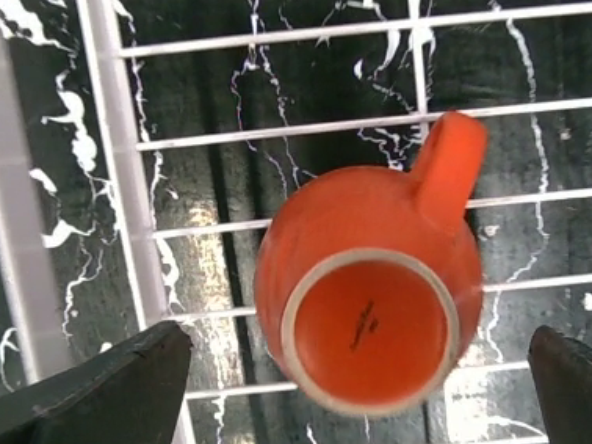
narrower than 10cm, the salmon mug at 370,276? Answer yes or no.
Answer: Yes
